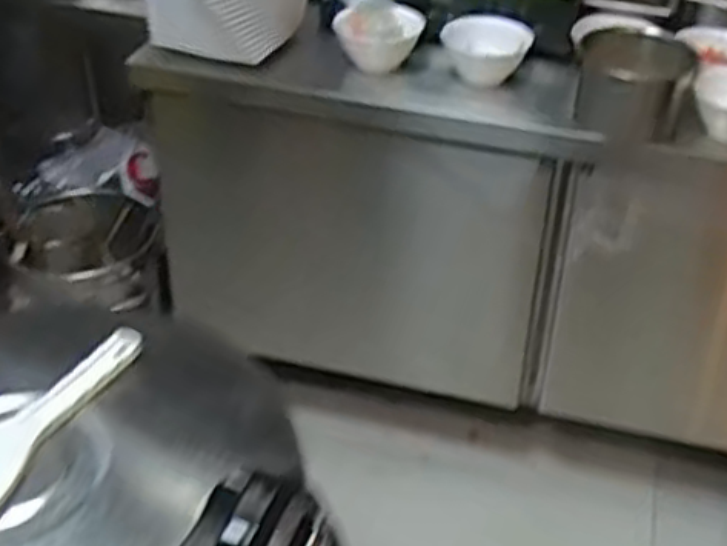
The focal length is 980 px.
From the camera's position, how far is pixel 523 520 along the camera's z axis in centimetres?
185.2

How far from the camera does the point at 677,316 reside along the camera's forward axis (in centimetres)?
252.8

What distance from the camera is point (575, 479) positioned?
6.284ft

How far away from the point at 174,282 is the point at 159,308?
0.061 meters

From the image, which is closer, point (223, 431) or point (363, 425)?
point (223, 431)

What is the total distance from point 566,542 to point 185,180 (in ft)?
3.340

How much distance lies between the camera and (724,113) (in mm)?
1467

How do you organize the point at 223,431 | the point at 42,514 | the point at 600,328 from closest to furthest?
the point at 42,514 < the point at 223,431 < the point at 600,328

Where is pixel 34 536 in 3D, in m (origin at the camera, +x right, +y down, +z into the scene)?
(-0.230, 0.184, 0.711)

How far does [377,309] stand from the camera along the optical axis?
2.123 meters

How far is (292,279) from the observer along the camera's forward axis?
2143mm

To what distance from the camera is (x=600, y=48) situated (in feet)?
4.918

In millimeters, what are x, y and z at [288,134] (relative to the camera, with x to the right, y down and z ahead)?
(-158, -292, 2064)

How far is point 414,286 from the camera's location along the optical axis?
2125 mm

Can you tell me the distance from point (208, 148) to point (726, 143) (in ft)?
3.347

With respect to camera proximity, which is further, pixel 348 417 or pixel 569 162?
pixel 348 417

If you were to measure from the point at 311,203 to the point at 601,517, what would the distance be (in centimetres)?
87.5

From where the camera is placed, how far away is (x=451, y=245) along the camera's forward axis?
6.792 ft

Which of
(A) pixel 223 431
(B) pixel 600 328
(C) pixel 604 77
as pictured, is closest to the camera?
(A) pixel 223 431

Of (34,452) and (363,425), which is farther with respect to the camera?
(363,425)

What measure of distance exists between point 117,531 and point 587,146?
3.370 ft

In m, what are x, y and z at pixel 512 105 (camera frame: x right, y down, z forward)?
(0.256, -0.288, 1.659)

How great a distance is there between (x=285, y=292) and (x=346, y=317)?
0.144m
